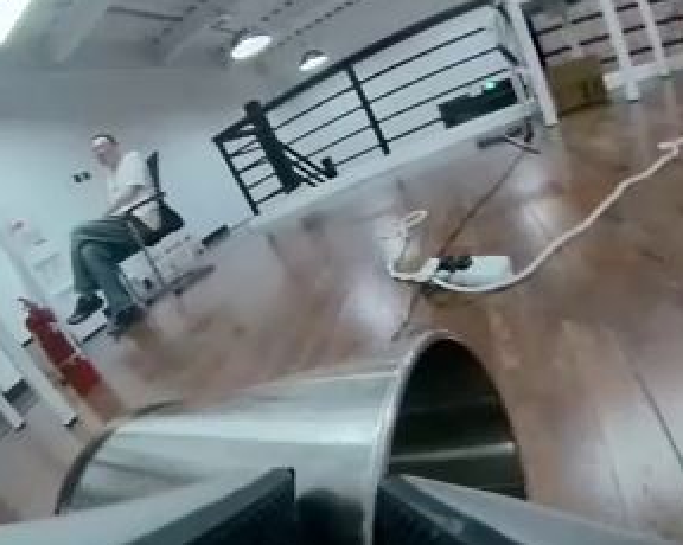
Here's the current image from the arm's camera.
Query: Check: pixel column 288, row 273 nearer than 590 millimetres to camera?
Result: No
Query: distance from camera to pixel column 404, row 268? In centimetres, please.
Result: About 92 centimetres
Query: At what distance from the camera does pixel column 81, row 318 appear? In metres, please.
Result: About 1.99 metres
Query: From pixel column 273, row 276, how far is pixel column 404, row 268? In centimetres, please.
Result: About 69 centimetres
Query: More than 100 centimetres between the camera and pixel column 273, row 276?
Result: Yes
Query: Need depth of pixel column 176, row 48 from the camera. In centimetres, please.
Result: About 421 centimetres
